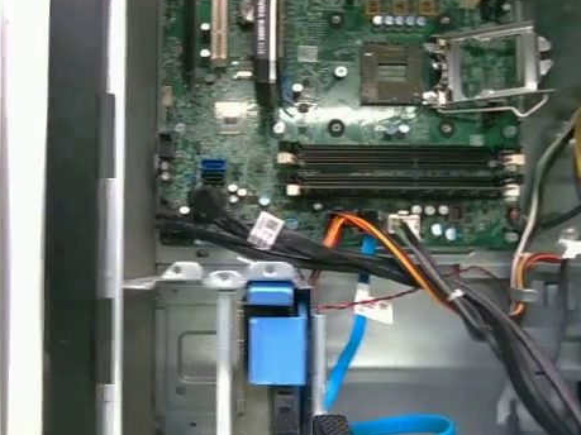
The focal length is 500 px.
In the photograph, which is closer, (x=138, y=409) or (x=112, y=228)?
(x=112, y=228)

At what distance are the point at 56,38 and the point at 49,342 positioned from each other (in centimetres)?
11.0

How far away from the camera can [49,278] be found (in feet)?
0.574

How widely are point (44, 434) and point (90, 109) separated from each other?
11.8 centimetres

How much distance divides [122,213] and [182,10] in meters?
0.212

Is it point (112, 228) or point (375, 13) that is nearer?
point (112, 228)

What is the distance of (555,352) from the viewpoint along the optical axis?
267mm

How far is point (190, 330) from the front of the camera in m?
0.343

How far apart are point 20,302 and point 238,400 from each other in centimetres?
22.5

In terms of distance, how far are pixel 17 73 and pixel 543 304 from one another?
384 millimetres

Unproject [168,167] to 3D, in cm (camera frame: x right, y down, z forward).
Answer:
(-8.0, -3.3, 33.2)

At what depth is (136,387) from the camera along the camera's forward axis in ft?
0.926

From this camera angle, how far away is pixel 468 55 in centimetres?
35.1

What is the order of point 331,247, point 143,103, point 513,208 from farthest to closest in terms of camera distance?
point 513,208
point 143,103
point 331,247

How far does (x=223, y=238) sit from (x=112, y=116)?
0.108 m

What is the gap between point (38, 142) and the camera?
1.168ft

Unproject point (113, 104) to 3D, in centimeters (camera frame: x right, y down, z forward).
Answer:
(-6.6, -4.2, 18.7)

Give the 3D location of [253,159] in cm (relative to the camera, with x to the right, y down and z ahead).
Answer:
(-2.5, -3.8, 33.9)

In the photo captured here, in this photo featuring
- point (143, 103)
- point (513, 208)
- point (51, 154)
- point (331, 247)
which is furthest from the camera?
point (513, 208)

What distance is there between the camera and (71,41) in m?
0.183

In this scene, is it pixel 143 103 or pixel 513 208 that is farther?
pixel 513 208

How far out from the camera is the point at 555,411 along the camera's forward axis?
228 millimetres

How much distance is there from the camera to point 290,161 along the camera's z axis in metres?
0.323
